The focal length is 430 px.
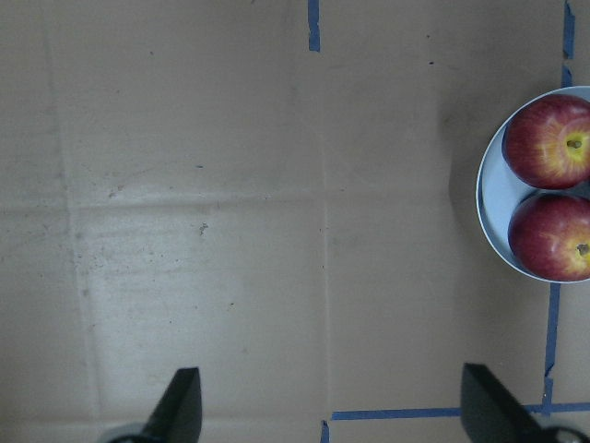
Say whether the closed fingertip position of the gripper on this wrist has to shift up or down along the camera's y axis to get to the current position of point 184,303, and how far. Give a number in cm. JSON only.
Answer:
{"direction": "down", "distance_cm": 2.6}

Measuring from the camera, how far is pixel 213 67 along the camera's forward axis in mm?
397

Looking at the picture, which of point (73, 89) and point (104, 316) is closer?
point (73, 89)

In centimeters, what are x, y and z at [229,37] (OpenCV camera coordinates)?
(-6.6, -16.7, 39.2)

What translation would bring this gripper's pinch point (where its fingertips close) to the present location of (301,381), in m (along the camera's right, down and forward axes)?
(-0.009, 0.111, 0.286)

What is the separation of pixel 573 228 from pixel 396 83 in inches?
7.75

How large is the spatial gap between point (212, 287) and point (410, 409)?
24.5cm

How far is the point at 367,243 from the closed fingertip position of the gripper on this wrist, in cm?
27.1

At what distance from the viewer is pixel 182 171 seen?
41.2 centimetres

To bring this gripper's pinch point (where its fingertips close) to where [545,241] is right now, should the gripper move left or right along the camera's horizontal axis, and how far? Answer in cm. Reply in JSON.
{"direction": "right", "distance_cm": 19.5}

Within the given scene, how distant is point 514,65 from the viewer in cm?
39.5

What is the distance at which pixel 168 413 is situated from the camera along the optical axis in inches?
4.51

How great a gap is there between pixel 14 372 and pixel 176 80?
34.8cm

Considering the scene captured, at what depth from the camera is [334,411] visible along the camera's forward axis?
45.1 cm

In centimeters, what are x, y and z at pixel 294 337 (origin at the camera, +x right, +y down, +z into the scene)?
(-0.6, 12.2, 43.8)

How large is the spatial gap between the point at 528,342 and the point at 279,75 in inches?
14.46

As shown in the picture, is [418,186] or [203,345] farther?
[203,345]

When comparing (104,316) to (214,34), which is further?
(104,316)

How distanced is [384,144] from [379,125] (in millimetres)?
18

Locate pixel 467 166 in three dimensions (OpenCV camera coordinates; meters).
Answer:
(0.161, -0.050, 0.410)

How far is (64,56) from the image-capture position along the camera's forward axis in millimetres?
395

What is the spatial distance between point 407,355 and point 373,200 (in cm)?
16.6

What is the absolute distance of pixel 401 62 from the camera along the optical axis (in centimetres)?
39.5

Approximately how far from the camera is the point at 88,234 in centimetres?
42.2

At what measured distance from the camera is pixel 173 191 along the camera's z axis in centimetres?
41.5
